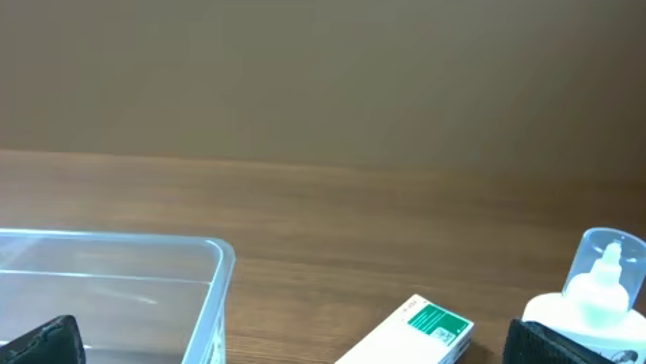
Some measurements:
Distance from the fingertips to the container at (139, 283): 24.1 cm.
Straight-line range from the fingertips to the bottle: 19.6 cm.
